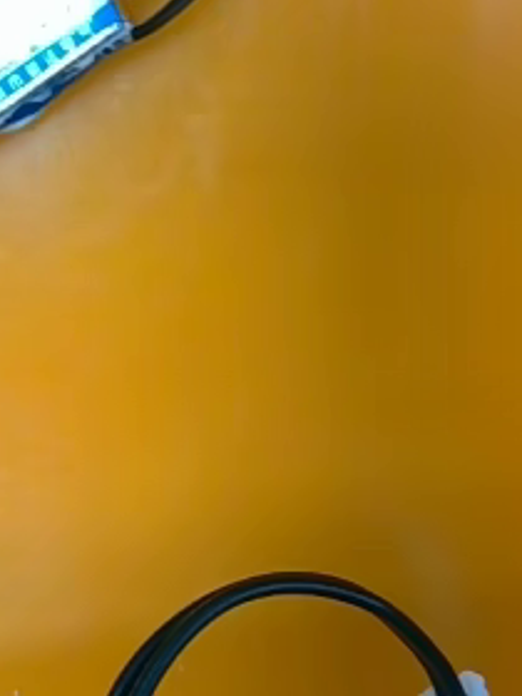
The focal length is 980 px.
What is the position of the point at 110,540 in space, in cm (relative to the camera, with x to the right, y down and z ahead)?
(-2.6, 3.4, 16.8)

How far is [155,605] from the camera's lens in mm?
173

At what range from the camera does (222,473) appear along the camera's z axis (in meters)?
0.168

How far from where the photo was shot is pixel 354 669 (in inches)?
7.20

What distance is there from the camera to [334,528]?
0.174 m

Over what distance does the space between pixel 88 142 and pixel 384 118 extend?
0.045 meters

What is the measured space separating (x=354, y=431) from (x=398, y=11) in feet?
0.215

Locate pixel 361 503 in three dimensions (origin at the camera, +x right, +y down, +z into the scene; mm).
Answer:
(18, 28, 174)

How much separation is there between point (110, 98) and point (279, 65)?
26 millimetres

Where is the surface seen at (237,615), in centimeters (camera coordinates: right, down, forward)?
(-0.4, 4.9, 17.6)

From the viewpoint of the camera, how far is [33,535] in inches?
6.51

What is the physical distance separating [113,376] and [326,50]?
5.9cm

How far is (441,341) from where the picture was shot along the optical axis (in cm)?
16.9

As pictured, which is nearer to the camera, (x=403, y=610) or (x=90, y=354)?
(x=90, y=354)

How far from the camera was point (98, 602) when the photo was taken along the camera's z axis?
171 millimetres

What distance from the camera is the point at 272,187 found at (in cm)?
15.7

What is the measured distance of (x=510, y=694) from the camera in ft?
0.623

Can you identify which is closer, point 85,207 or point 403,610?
point 85,207
